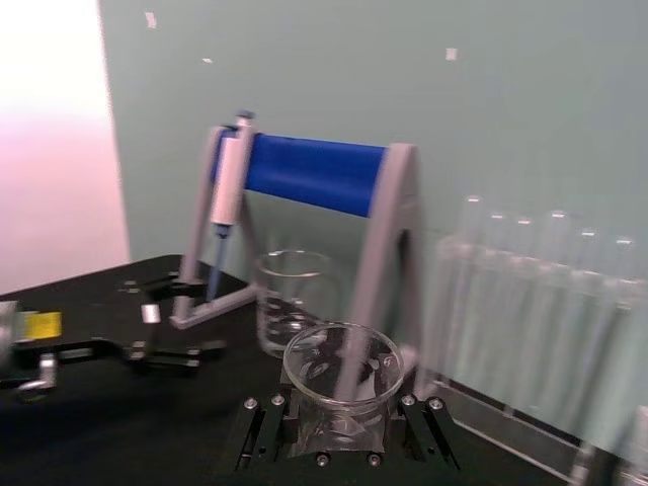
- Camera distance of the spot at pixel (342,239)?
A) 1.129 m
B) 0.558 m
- B
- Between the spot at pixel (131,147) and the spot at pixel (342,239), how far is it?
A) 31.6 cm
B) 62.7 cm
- B
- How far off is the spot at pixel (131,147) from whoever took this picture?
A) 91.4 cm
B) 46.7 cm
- A
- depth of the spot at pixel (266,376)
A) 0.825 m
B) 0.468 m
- B
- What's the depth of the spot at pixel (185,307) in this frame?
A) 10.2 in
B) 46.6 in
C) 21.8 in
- C
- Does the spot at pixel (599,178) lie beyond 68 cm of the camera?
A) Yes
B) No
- B
